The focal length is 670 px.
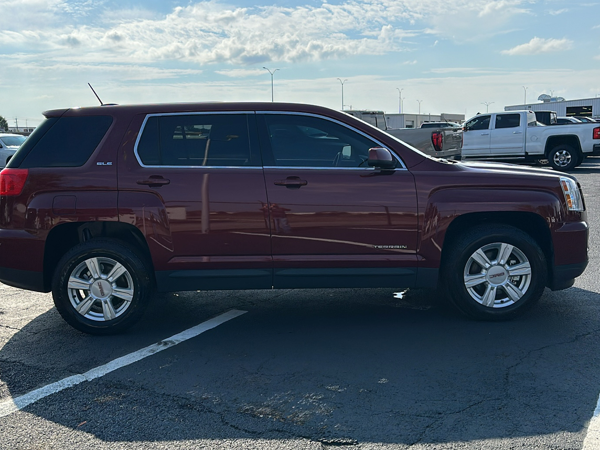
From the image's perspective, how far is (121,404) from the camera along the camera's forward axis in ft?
13.1

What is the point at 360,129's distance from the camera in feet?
18.2

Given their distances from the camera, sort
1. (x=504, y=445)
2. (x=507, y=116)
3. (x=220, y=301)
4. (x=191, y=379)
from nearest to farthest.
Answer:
(x=504, y=445) < (x=191, y=379) < (x=220, y=301) < (x=507, y=116)

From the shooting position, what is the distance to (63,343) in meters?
5.24

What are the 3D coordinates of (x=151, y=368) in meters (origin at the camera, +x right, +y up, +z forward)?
(-1.03, -1.00, 4.61)

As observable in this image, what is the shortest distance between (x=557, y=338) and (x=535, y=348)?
0.34 m

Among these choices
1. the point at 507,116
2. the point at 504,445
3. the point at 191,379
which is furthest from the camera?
the point at 507,116

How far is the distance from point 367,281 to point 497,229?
116 centimetres

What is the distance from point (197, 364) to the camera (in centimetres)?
469

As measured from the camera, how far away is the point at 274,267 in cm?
535

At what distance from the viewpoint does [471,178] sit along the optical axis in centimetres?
550

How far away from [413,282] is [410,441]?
6.97ft

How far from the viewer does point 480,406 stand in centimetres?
393

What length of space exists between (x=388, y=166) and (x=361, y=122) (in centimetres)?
50

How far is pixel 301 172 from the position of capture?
210 inches

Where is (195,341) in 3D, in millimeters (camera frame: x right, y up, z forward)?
(-818, -913, 5229)

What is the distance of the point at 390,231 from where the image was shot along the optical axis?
5378 mm

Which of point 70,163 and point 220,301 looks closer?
point 70,163

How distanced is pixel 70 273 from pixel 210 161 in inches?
56.9

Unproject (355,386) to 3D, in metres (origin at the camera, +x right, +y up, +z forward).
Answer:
(0.35, -1.02, 4.25)

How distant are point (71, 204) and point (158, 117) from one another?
3.30 feet

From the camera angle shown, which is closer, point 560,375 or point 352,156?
point 560,375

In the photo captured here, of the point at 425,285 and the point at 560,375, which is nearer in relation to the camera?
the point at 560,375
